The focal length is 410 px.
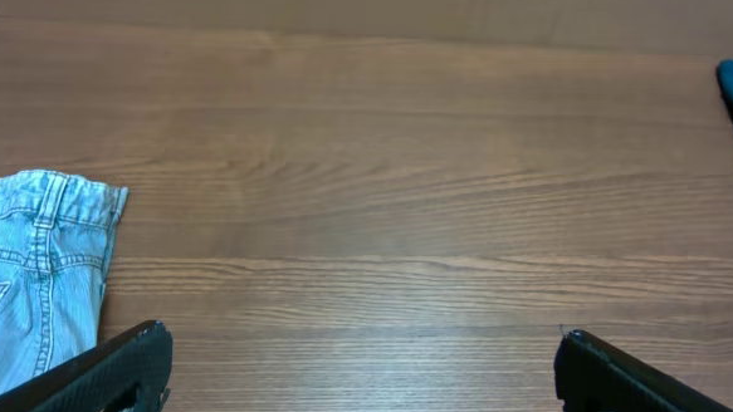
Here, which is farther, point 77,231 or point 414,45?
point 414,45

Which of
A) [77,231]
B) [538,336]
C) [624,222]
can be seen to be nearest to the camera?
[77,231]

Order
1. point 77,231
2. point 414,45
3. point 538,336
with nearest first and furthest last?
point 77,231 → point 538,336 → point 414,45

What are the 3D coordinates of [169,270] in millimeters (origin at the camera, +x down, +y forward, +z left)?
(61, 386, 187)

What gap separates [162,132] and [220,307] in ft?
0.769

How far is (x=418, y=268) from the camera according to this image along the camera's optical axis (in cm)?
41.3

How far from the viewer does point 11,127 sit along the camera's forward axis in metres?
0.462

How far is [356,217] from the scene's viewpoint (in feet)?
1.443

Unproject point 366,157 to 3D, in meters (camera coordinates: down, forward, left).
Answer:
(-0.058, 0.487, 0.000)

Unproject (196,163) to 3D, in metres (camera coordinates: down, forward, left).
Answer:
(-0.047, 0.458, 0.191)

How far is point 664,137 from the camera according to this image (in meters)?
0.559

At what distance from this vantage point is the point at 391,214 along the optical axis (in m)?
0.447

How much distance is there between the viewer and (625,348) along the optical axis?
38.8 cm

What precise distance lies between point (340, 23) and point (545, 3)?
305 mm

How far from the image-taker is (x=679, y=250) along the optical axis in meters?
0.456

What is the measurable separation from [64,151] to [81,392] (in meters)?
0.490

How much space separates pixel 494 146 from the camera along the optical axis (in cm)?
51.8

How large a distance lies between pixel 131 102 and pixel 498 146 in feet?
1.517

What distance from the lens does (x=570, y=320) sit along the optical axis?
39.8cm

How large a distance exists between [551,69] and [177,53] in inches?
21.52

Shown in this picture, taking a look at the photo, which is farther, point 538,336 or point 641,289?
point 641,289

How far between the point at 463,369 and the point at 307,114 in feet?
1.127

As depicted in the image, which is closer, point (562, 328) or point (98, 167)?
point (562, 328)
